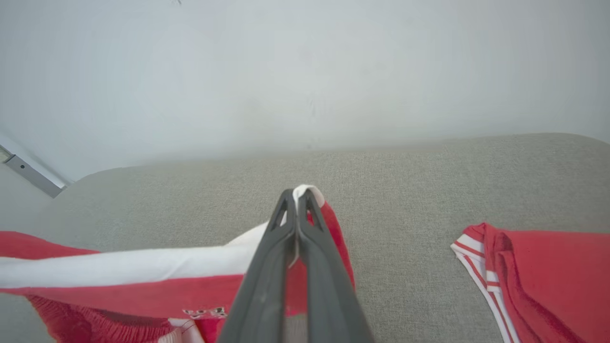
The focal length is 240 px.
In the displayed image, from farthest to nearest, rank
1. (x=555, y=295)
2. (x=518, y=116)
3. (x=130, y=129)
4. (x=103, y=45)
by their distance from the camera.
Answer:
(x=130, y=129) → (x=103, y=45) → (x=518, y=116) → (x=555, y=295)

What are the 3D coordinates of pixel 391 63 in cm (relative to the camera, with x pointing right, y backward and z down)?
(14.3, -38.5, -17.7)

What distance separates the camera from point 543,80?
1.167 feet

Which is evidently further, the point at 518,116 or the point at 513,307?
the point at 518,116

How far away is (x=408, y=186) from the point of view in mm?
284

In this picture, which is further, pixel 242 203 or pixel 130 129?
pixel 130 129

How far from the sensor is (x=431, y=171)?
296 millimetres

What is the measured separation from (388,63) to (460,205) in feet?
0.844

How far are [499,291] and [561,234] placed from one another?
0.068 m

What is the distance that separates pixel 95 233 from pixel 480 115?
67.8 cm

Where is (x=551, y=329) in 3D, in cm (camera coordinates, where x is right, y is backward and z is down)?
(16.3, -14.3, 10.7)

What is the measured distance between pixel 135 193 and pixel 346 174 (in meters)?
0.371

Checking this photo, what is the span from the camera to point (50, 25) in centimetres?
44.0

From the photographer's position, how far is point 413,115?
44.2 cm

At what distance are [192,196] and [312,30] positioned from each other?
325 mm

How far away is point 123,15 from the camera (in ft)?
1.327

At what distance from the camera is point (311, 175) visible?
0.337 metres

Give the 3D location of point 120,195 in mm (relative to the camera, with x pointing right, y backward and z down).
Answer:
(-337, -415, 47)

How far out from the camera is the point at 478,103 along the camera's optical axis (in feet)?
1.324

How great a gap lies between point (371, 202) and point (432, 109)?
26.2 cm

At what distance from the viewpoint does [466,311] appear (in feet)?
0.593

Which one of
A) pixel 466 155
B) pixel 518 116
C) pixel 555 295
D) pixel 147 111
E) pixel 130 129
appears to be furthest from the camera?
pixel 130 129

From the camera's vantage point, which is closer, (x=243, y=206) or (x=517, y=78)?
(x=243, y=206)
